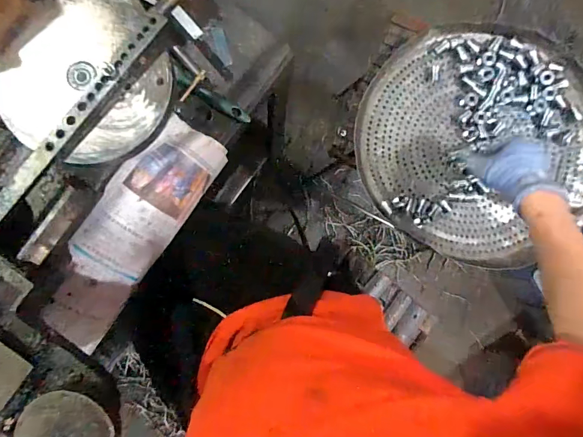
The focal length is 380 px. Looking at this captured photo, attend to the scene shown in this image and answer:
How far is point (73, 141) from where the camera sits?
15.91 inches

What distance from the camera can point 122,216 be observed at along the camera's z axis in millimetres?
503

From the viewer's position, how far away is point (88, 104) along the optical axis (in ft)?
1.310

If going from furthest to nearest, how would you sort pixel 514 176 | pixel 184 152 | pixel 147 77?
pixel 184 152 → pixel 514 176 → pixel 147 77

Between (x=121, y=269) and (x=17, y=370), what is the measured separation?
172mm

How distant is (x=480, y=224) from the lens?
2.079 feet

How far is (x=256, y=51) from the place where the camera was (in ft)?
1.873

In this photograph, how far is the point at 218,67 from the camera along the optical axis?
56.8cm

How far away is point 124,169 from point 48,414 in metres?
0.295

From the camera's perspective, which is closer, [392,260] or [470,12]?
[392,260]

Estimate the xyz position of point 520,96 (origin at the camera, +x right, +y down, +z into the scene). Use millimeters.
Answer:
(369, -196, 632)

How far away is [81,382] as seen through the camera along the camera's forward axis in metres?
0.395

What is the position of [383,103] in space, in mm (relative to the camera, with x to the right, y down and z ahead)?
(150, -189, 637)

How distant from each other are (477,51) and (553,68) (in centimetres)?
12.1

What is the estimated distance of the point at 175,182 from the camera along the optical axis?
0.521 meters

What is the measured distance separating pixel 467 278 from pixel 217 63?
116.7 cm

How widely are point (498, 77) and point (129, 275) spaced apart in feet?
2.129

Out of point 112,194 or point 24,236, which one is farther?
point 112,194

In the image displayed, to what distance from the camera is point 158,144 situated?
0.519m

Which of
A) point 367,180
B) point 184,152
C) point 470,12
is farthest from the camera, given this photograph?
point 470,12

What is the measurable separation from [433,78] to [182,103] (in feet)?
1.340

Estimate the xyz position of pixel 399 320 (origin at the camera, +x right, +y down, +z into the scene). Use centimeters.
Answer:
(19.2, 18.3, 67.8)

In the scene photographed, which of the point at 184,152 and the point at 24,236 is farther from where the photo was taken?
the point at 184,152
